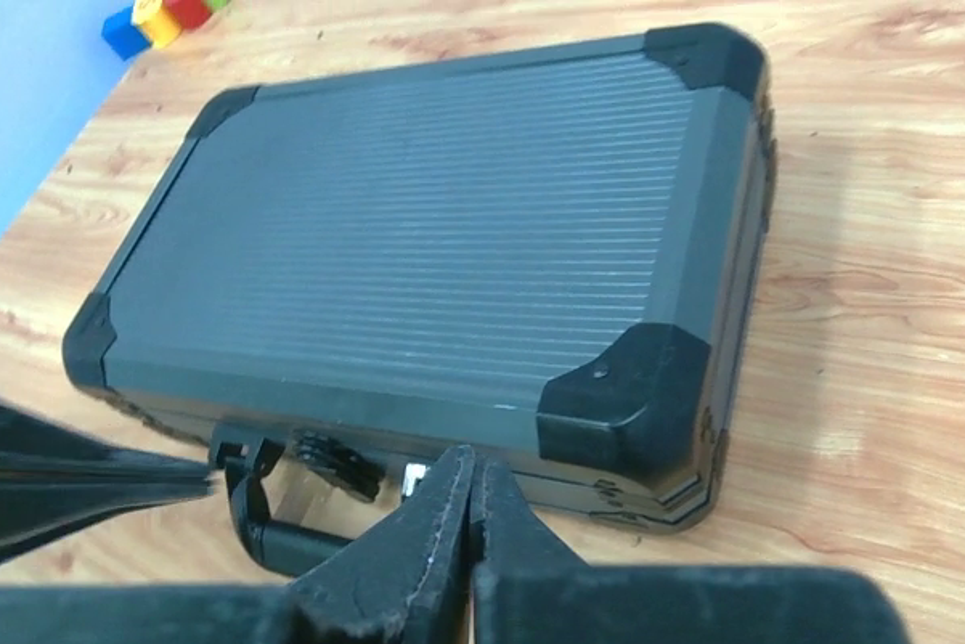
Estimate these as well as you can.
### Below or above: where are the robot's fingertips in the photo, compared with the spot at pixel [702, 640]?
Above.

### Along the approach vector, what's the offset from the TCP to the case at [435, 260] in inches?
5.5 inches.

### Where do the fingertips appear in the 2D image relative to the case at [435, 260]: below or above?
Below.

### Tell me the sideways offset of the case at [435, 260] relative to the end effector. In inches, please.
Left by 0.9 inches.

